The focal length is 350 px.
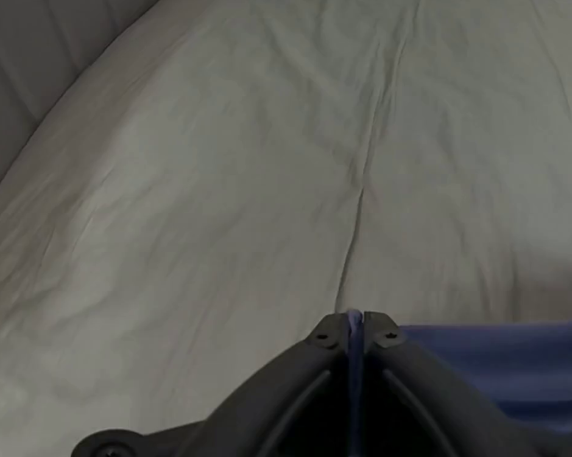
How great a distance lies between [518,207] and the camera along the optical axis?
302 millimetres

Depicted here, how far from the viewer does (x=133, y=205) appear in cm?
37.6

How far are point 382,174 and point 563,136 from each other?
26.4 cm

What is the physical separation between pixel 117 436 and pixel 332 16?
0.657 meters

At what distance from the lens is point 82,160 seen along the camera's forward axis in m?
0.433

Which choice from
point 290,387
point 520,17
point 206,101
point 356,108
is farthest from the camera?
point 520,17

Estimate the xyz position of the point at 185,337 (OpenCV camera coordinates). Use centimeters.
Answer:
(-8.9, 9.6, 29.2)

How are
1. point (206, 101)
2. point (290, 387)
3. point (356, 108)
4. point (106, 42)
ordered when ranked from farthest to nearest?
point (106, 42) > point (206, 101) > point (356, 108) > point (290, 387)

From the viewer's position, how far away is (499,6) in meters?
0.539

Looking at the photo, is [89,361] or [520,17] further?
[520,17]

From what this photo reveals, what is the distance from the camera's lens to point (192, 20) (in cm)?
61.8

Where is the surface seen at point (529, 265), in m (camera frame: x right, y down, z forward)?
(0.225, 0.043, 0.271)

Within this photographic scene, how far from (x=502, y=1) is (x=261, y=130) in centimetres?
65.6

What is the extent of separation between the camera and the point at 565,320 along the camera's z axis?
237 millimetres

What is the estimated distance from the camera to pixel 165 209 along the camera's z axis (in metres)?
0.368

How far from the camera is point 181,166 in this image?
396 mm

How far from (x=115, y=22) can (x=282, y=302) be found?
2.398 feet

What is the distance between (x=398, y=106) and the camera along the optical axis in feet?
1.315

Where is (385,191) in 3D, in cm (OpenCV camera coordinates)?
(10.0, -3.6, 33.7)

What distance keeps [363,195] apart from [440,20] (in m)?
0.440

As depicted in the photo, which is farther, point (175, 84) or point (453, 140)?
point (175, 84)

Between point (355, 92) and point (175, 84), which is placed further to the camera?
point (175, 84)

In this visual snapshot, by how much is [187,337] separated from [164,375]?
1.56 inches
